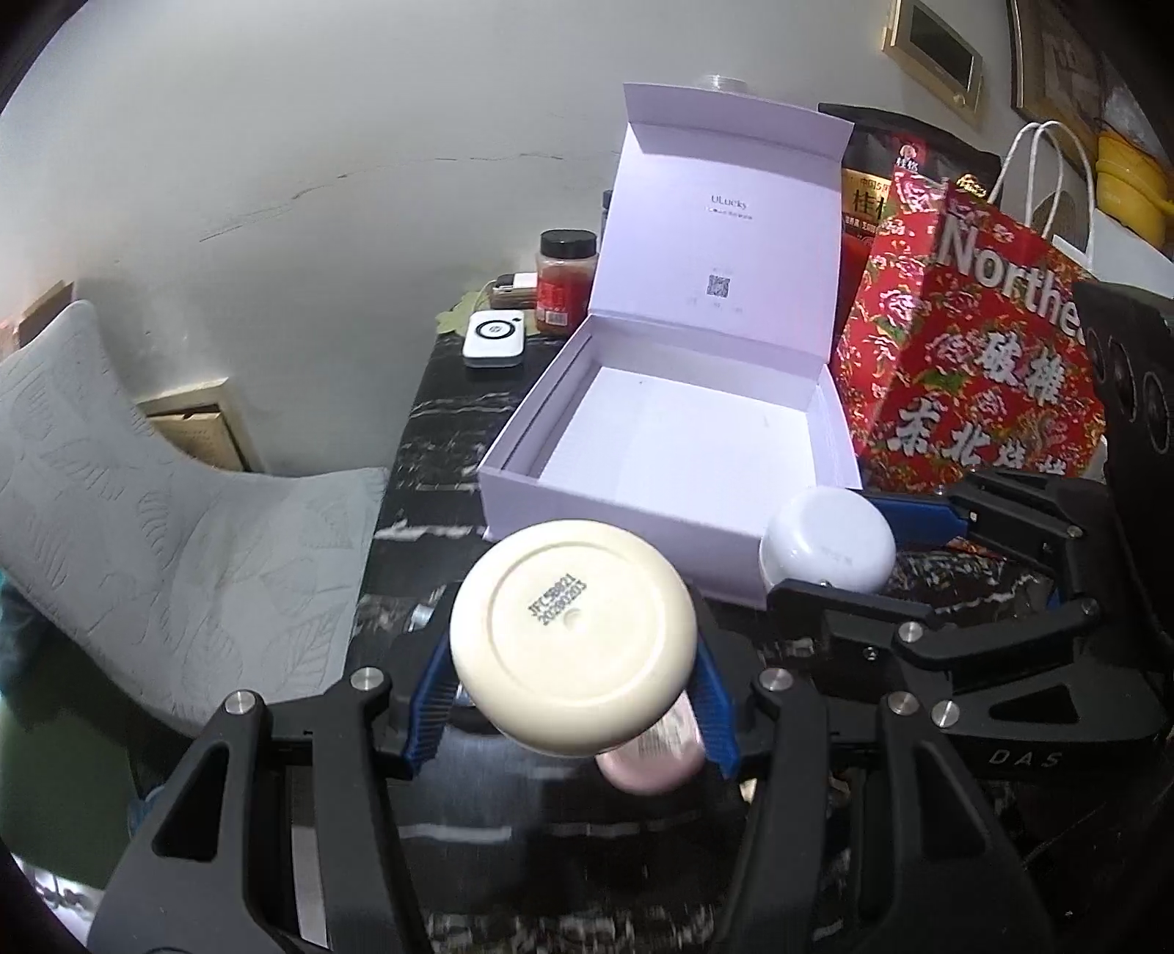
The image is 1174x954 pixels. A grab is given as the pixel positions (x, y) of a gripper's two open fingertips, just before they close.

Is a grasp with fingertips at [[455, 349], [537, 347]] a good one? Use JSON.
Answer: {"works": true}

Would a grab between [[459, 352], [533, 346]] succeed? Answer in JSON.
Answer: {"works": true}

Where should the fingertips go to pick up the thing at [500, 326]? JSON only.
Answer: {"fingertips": [[461, 341], [534, 351]]}

